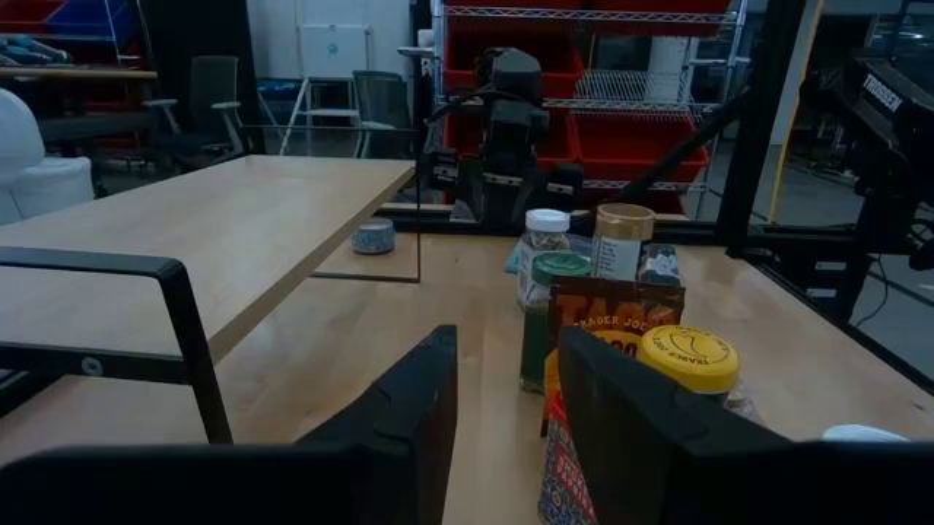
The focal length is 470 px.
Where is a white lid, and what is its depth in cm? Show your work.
Location: (549, 220)
Endpoints: (526, 220), (569, 220)
Span in pixels = 569 - 526 = 43 px
Actual span ~ 4.3 cm
Depth = focal length * actual span / span in pixels = 470 * 4.3 / 43 = 47.0 cm
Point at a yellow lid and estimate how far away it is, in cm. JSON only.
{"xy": [686, 352], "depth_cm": 23.9}
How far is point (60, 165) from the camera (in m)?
2.131
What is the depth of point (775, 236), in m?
0.737
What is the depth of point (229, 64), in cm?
342.0
